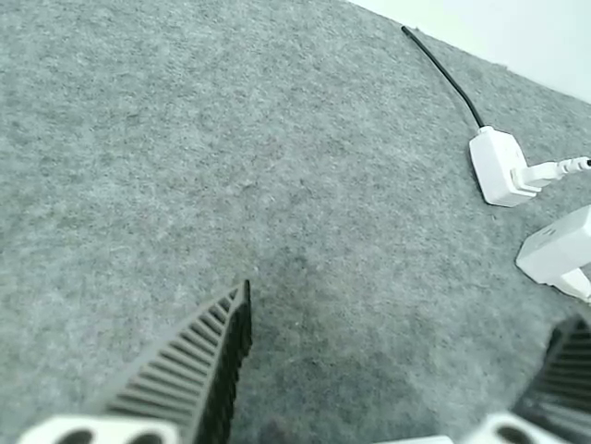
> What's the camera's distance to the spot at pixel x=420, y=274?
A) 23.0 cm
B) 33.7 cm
A
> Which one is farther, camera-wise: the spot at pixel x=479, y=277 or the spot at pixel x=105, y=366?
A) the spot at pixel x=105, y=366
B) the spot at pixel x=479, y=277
B
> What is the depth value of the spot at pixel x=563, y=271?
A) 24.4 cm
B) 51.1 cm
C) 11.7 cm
A
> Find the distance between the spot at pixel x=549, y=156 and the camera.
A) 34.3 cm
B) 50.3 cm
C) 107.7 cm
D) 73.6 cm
A
